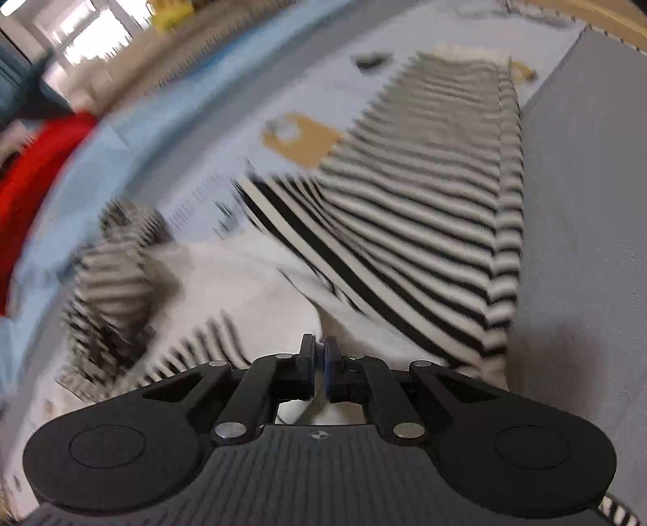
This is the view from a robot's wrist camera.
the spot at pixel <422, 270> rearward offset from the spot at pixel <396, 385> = 0.112 m
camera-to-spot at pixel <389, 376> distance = 0.084 m
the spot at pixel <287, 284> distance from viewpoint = 0.183 m
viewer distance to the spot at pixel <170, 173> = 0.425 m
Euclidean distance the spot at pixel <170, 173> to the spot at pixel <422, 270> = 0.418 m
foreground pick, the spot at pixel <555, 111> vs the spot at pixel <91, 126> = the spot at pixel <555, 111>
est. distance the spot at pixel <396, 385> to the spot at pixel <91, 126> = 0.871 m
